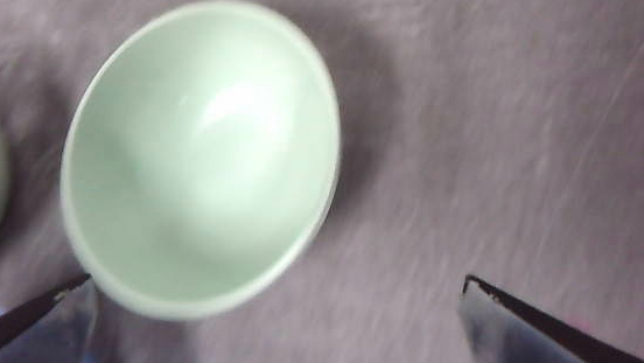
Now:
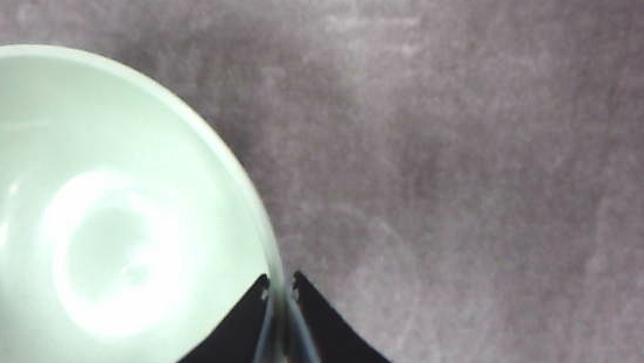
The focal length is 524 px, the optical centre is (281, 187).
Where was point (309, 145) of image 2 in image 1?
[348, 95]
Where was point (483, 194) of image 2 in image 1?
[467, 118]
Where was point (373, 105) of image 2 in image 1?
[392, 65]
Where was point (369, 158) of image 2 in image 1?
[389, 100]
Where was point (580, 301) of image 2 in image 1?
[535, 185]
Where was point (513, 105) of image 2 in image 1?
[487, 59]
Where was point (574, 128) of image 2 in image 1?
[529, 71]
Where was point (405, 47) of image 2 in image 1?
[414, 25]
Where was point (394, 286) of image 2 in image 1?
[407, 184]
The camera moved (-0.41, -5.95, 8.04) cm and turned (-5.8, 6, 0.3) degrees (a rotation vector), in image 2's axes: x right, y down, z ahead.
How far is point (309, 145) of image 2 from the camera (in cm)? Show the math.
Match in image 1: (348, 95)
Lens distortion: small
With the camera's turn undone = (348, 95) rotated by (5.8, -6, -0.3) degrees = (293, 40)
Parallax in y = 40 - 145 = -105 px
Pixels from centre = 40 - 187 = -147 px
Depth = (focal length × move down - pixels from centre × move ahead) / parallax = (524 × (-5.95) - (-147) × 8.04) / (-105) = (-3117.8 - (-1181.88)) / (-105) = -1935.92 / (-105) = 18.4 cm
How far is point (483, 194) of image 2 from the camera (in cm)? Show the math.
Match in image 1: (467, 118)
Lens distortion: small
With the camera's turn undone = (467, 118) rotated by (5.8, -6, -0.3) degrees = (409, 65)
Parallax in y = 65 - 194 = -129 px
Pixels from centre = 65 - 187 = -122 px
Depth = (focal length × move down - pixels from centre × move ahead) / parallax = (524 × (-5.95) - (-122) × 8.04) / (-129) = (-3117.8 - (-980.88)) / (-129) = -2136.92 / (-129) = 16.6 cm
